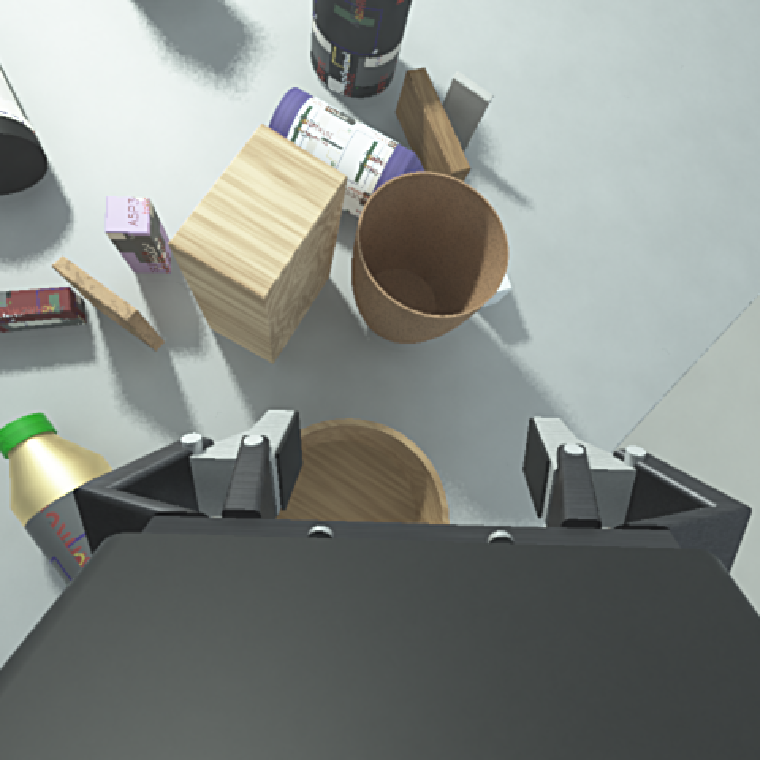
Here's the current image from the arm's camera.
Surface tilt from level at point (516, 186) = 0°
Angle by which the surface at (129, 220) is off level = 0°
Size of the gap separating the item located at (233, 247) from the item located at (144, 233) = 4.6 cm
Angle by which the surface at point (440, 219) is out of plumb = 5°
